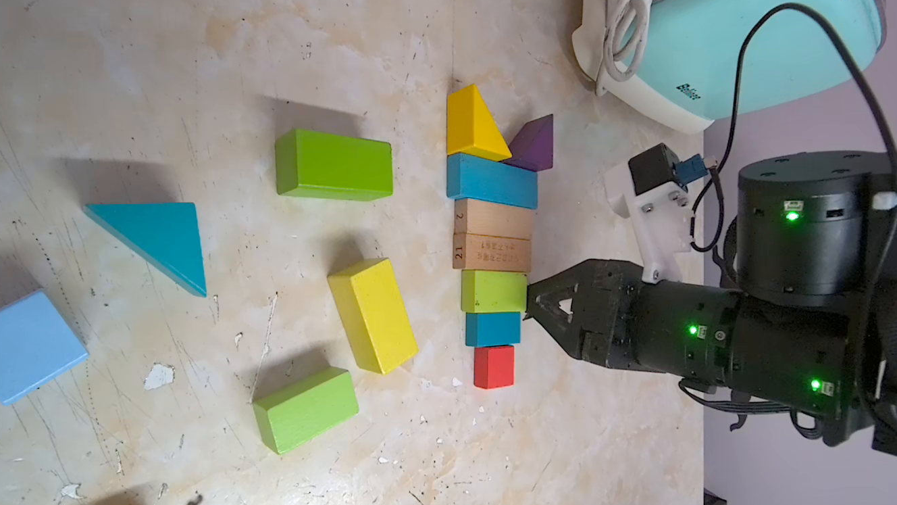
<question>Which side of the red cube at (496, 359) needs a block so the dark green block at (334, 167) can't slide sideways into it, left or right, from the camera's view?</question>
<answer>left</answer>
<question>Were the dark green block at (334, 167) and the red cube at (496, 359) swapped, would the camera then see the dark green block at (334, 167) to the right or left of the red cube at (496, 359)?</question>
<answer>right</answer>
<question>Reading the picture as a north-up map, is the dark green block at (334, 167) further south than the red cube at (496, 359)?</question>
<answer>no</answer>
